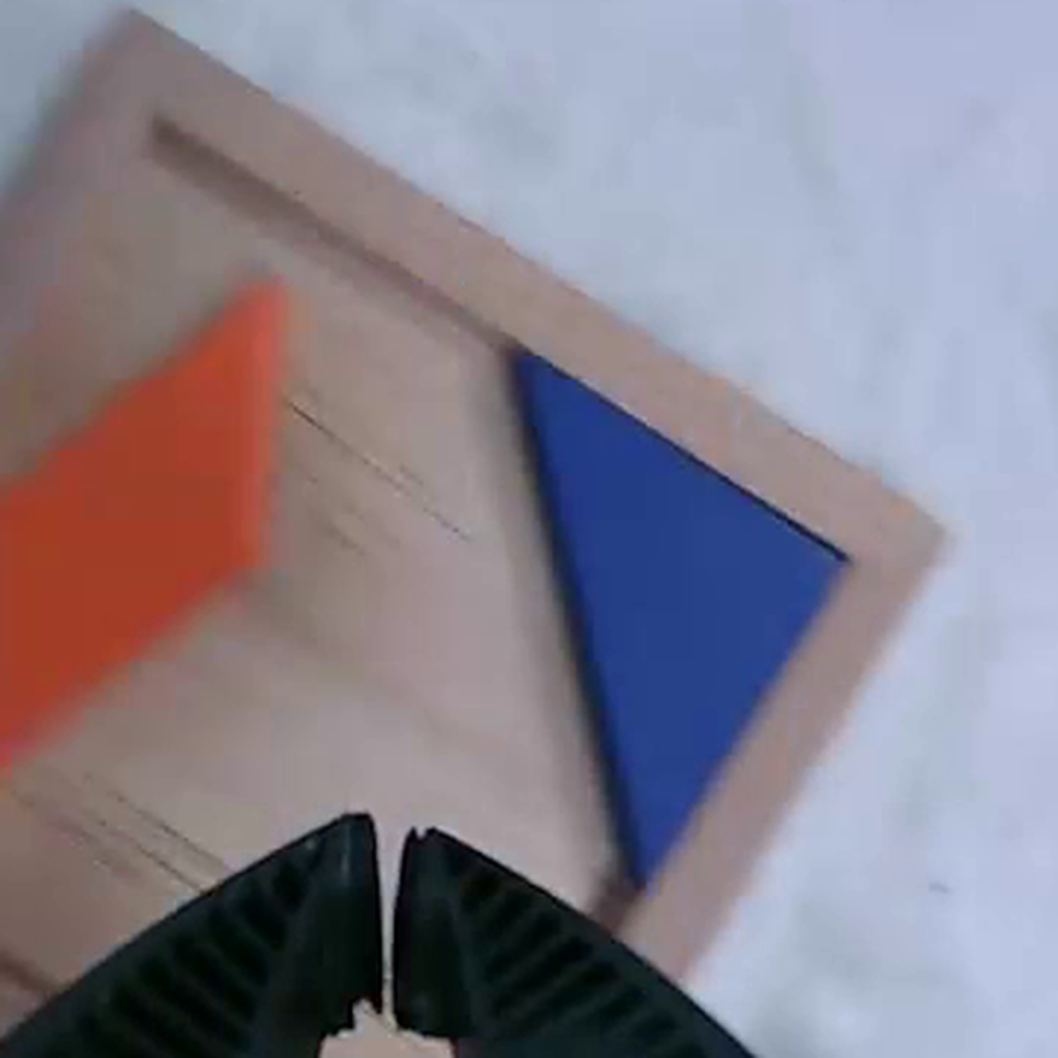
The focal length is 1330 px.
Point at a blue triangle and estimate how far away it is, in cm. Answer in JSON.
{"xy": [662, 586], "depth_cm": 17.1}
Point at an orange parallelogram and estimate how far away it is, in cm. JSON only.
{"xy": [121, 530], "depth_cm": 17.4}
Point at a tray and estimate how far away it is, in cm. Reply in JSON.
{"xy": [357, 648], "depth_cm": 17.5}
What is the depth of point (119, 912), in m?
0.175
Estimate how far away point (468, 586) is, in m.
0.175
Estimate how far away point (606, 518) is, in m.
0.172
